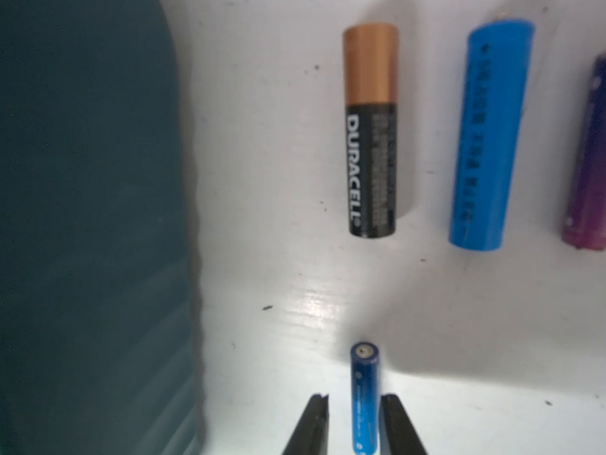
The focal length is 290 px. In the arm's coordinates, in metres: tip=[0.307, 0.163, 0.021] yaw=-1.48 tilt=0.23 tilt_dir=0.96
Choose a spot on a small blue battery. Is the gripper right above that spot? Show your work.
Small blue battery: pixel (364, 401)
Spot straight below the gripper: (348, 411)
Error right in the image ≈ 0.005 m
Error up in the image ≈ 0.005 m
Image right, in the arm's axes = (cos(yaw), sin(yaw)) = (cos(-1.48), sin(-1.48)) = (0.091, -0.996)
Image up, in the arm's axes = (-sin(yaw), cos(yaw)) = (0.996, 0.091)
Move = error right × image right + error up × image up = 0.005 × (0.091, -0.996) + 0.005 × (0.996, 0.091) = (0.005, -0.005) m
Target = tip + move = (0.307, 0.163) + (0.005, -0.005) = (0.312, 0.158) m
Length of the move = √(0.005² + (-0.005)²) = 0.007 m
Lined up (within 0.02 m)? 0.007 < 0.02, so yes
